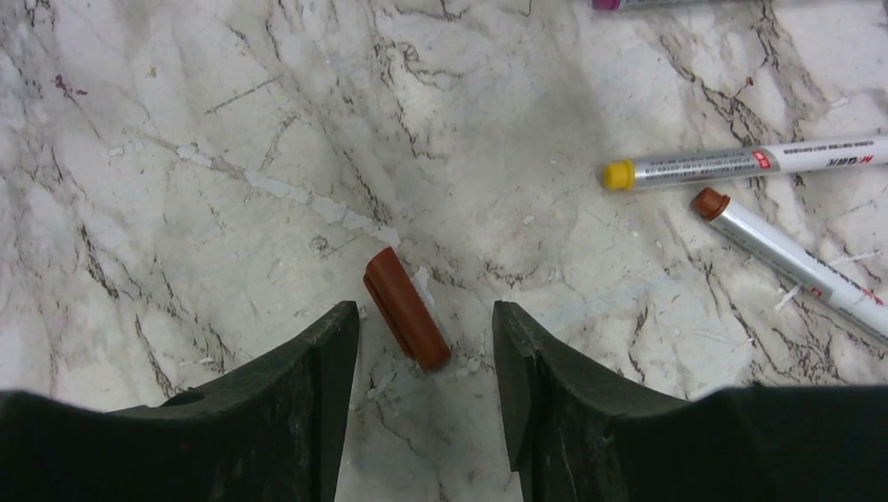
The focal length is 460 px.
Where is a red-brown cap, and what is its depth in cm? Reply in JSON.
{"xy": [386, 281], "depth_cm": 15.2}
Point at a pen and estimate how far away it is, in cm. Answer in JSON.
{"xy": [729, 217], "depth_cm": 15.2}
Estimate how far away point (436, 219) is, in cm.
16.3
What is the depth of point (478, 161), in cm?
16.5
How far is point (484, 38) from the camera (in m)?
0.171
